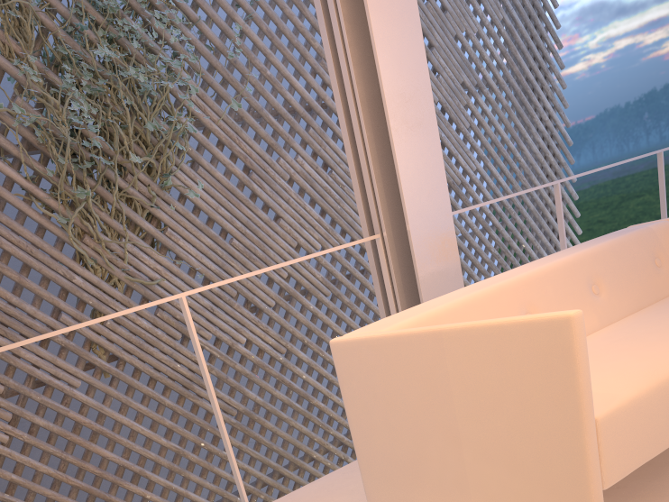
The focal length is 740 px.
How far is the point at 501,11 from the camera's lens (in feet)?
17.3

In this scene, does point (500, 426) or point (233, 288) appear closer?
point (500, 426)

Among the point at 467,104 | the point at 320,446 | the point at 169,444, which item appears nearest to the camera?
the point at 169,444

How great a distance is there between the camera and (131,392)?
3.07 metres

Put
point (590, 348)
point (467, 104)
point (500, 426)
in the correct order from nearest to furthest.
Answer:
1. point (500, 426)
2. point (590, 348)
3. point (467, 104)

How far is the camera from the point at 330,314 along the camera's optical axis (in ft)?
13.0

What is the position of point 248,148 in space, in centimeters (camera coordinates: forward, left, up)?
(368, 38, 41)

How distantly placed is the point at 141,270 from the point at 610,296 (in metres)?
2.03

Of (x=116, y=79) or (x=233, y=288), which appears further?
(x=233, y=288)

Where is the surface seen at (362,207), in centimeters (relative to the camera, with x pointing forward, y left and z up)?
(199, -7, 9)

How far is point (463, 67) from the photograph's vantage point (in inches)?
194

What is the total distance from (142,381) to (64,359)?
66.6 inches

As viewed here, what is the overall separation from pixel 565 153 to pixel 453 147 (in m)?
1.27

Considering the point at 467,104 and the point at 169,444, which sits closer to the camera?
the point at 169,444

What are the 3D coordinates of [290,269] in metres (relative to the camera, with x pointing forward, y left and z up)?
(3.74, 0.21, -0.09)

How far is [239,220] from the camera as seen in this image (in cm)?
360

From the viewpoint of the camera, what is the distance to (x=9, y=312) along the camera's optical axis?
2746 millimetres

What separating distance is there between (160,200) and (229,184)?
369mm

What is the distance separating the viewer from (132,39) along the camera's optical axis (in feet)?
11.3

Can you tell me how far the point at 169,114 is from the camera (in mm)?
3438

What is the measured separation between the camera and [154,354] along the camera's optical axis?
10.3 feet

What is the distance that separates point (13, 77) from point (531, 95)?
339 centimetres

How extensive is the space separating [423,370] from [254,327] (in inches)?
93.6
